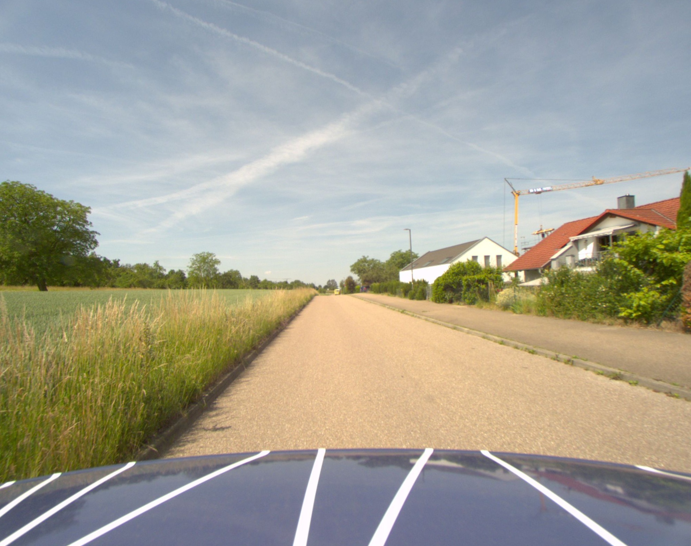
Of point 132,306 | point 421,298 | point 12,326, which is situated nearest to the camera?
point 12,326

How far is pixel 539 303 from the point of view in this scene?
1256 cm

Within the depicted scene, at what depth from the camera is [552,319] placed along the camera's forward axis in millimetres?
11400

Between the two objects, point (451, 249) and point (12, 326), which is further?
point (451, 249)

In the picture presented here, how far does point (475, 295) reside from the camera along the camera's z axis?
18.1 m

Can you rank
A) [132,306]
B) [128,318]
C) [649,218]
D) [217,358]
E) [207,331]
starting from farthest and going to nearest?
1. [649,218]
2. [132,306]
3. [128,318]
4. [207,331]
5. [217,358]

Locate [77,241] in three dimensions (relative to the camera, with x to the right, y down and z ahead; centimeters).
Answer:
(-3855, -449, 4316)

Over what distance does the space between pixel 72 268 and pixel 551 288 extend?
54754 millimetres

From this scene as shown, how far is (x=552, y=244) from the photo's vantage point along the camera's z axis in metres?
25.8

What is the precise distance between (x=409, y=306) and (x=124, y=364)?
63.7 ft

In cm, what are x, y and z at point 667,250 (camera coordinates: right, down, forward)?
(795, -53, 855)

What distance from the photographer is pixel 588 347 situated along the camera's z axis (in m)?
7.32

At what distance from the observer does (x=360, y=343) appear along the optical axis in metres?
9.22

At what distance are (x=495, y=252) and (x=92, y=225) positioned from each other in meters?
55.9

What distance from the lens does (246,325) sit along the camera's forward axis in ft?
25.3

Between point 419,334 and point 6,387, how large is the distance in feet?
33.1

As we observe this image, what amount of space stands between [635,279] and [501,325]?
3.63 metres

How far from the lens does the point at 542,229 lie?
50825 millimetres

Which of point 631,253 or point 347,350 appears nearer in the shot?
point 347,350

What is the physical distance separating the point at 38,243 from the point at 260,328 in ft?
166

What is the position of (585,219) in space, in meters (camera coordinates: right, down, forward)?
(18.78, -4.15, 26.79)

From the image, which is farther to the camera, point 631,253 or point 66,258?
point 66,258

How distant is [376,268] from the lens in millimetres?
60396
